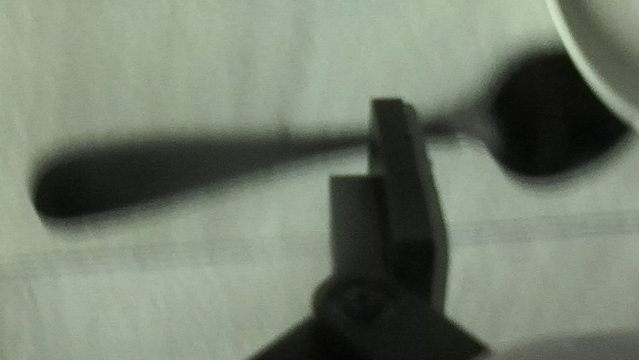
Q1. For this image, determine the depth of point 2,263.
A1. Approximately 24.6 cm.

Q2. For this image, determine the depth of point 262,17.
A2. Approximately 23.3 cm.

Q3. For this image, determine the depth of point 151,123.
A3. Approximately 23.9 cm.

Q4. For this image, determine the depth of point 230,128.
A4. Approximately 24.8 cm.

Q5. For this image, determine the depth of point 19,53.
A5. Approximately 21.4 cm.

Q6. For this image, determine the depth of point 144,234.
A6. Approximately 25.8 cm.

